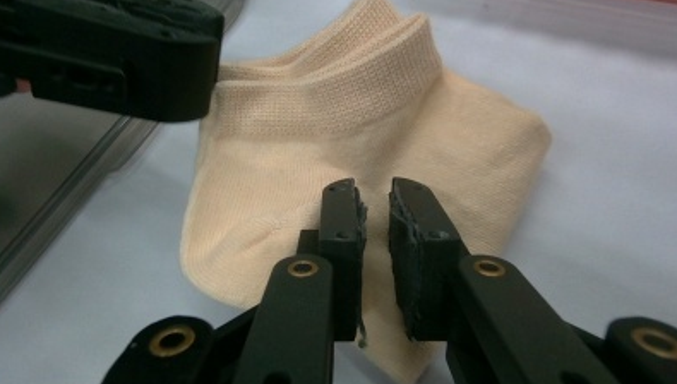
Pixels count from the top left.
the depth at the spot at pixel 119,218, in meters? 0.150m
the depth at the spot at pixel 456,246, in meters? 0.068m
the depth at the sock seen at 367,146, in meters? 0.095m
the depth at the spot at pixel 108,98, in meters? 0.086m
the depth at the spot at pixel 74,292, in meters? 0.137m
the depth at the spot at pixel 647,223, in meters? 0.101m
